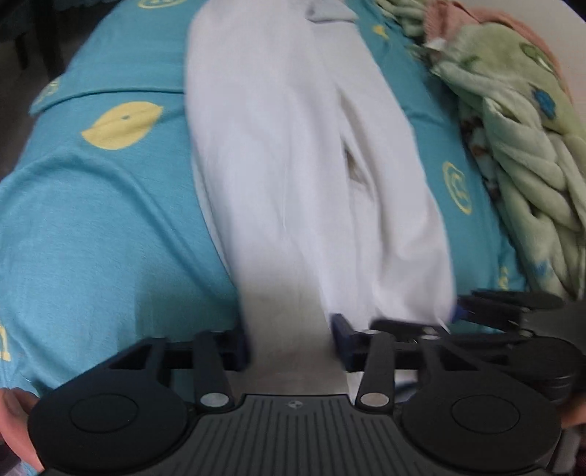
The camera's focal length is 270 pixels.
depth reading for the teal bed sheet seen at (92, 220) - 5.5 inches
sensor-to-point (401, 101) distance - 12.1 inches
the teal bed sheet seen at (92, 220) to point (83, 274) straight line - 1.4 inches
deeper object, point (303, 294) vs point (155, 130) - point (155, 130)
point (92, 127) vs point (83, 274) nearer - point (83, 274)
which farther point (137, 210) or point (378, 118) - point (378, 118)
